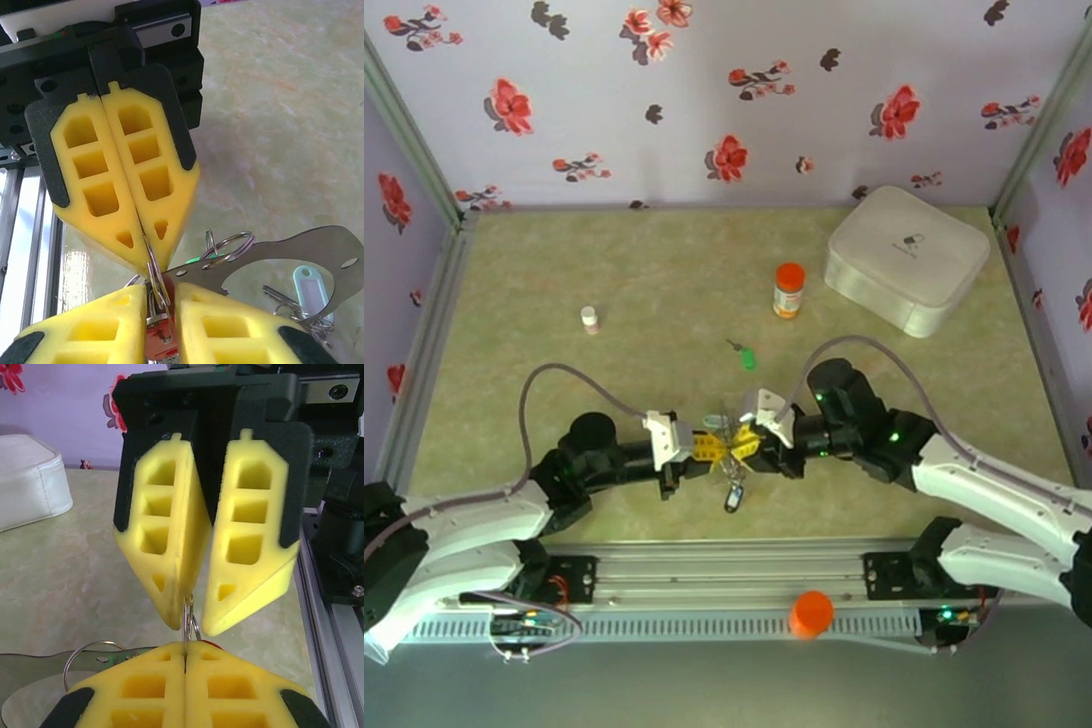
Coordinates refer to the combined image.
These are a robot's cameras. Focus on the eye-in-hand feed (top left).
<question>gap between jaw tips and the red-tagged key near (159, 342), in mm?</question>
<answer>Roughly 23 millimeters</answer>
